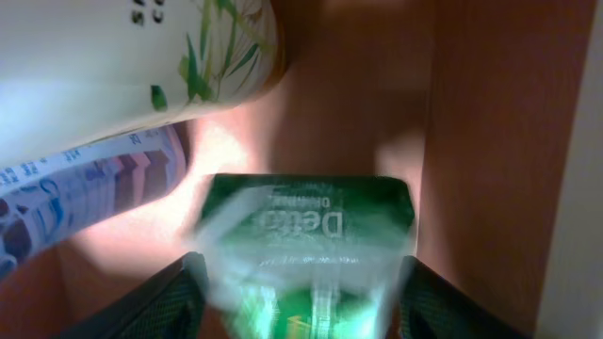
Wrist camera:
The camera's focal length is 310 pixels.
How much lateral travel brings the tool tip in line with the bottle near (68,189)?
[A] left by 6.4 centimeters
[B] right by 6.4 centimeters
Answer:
A
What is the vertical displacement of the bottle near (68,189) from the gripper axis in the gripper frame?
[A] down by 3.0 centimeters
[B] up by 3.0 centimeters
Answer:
B
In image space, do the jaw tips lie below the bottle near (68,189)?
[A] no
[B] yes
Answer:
B
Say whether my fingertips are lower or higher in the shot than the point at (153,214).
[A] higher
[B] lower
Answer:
B
